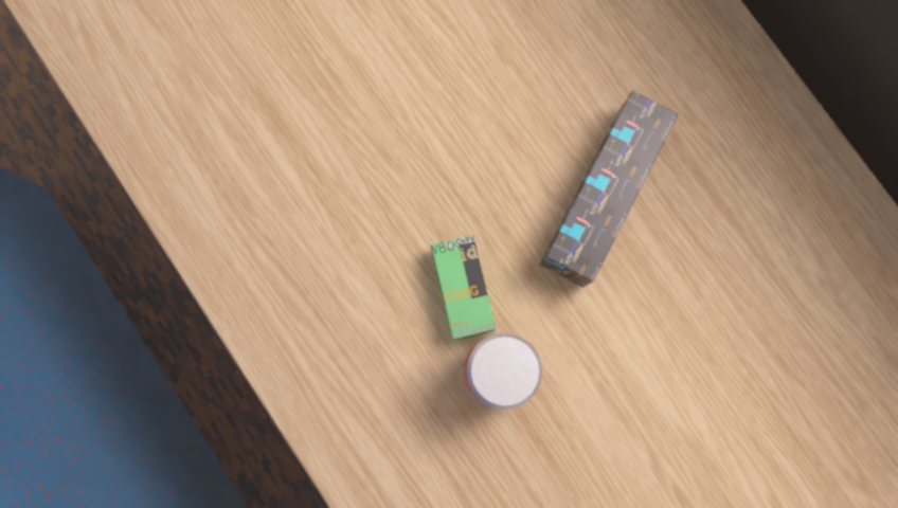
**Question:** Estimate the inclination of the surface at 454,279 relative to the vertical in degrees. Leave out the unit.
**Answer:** 90

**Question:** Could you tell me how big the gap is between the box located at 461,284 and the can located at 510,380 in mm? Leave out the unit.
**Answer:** 6

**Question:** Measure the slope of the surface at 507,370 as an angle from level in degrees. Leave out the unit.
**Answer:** 0

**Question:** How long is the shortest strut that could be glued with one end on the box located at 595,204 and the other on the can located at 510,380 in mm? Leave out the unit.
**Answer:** 90

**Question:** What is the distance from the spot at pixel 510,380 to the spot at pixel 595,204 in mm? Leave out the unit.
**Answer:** 211

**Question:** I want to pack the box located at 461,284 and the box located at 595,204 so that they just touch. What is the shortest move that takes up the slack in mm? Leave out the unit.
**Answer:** 67

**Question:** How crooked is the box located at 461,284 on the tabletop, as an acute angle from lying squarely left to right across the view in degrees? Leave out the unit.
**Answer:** 77

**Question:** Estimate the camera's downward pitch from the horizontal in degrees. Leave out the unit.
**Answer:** 82

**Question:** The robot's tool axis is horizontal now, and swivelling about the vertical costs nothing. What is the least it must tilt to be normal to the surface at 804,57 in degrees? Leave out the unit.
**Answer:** 0

